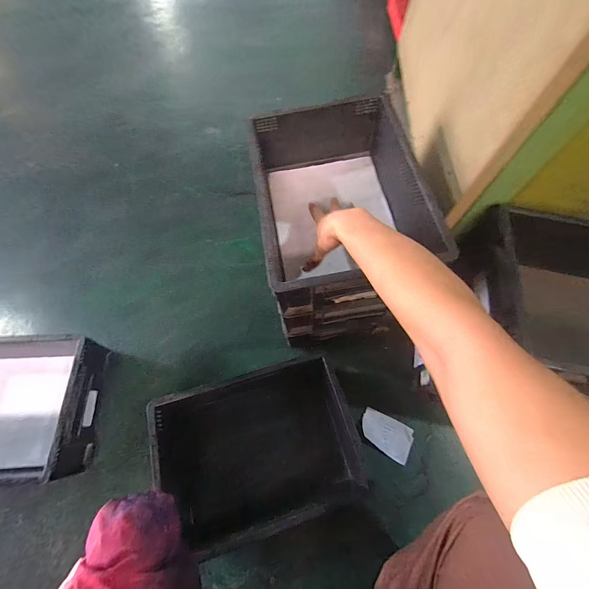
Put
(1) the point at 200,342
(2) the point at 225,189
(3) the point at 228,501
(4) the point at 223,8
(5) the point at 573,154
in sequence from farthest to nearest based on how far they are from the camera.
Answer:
(4) the point at 223,8 > (2) the point at 225,189 > (1) the point at 200,342 > (3) the point at 228,501 > (5) the point at 573,154

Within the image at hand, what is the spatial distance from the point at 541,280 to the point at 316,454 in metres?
0.55

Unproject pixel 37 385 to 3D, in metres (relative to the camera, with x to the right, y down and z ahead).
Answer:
(-0.587, 0.209, 0.668)

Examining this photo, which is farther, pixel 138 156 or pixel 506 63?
pixel 138 156

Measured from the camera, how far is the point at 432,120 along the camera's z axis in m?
0.56

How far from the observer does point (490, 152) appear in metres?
0.38

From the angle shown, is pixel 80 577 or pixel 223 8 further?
pixel 223 8

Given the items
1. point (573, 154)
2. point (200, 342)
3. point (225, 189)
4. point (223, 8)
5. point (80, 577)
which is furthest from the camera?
point (223, 8)

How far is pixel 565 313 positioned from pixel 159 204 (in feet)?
3.17

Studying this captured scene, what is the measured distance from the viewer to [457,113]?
47.5 centimetres

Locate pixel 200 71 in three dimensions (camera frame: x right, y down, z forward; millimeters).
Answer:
(-362, -858, 1129)

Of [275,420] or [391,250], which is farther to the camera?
[275,420]

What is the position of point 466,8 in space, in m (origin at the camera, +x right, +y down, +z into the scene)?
(0.270, -0.450, 0.461)

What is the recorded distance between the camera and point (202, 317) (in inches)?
27.45

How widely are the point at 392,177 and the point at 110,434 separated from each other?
0.74m

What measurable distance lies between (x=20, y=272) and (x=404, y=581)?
99.8cm

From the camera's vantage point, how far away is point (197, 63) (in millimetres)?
1150

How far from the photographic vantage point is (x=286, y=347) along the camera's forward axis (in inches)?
25.91

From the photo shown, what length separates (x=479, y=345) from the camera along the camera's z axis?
7.74 inches

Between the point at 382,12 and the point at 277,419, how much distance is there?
1786mm

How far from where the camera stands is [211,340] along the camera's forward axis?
68.5cm

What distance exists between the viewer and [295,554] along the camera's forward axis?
533 millimetres

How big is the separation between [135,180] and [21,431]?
2.249 feet
